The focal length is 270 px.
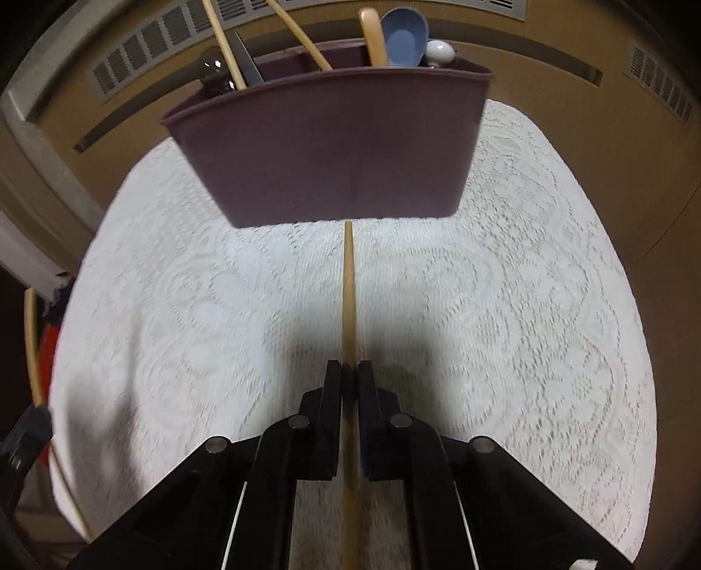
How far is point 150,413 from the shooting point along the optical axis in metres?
0.14

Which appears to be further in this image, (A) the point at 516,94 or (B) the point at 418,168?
(A) the point at 516,94

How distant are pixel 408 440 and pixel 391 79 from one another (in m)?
0.14

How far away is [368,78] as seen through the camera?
9.2 centimetres

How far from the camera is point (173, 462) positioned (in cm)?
12.2

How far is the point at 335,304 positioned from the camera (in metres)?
0.16

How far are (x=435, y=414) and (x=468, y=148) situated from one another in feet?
0.48

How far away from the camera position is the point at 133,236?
0.721ft

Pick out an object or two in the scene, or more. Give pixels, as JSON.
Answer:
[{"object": "blue spoon", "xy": [403, 37]}]

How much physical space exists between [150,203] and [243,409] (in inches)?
10.49

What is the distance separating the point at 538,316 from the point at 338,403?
132 millimetres

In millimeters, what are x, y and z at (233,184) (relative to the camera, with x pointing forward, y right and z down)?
(154, -76, -73)

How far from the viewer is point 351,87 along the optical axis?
96mm

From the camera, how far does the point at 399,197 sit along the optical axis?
16.3cm

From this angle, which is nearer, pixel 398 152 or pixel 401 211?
pixel 398 152

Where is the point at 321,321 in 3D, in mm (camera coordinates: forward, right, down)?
(154, -16, 14)

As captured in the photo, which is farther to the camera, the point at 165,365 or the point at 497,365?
the point at 165,365

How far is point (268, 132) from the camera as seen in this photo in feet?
0.39
